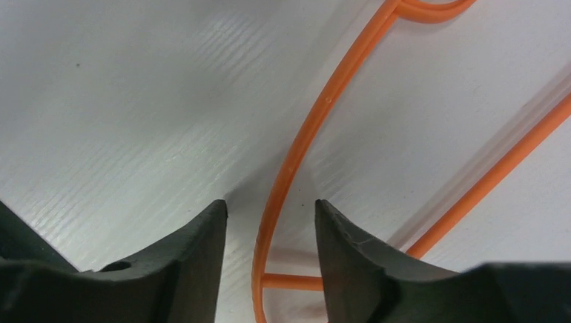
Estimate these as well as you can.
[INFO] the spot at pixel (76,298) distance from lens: 4 cm
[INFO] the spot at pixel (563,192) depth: 16 cm
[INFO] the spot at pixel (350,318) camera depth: 8 cm
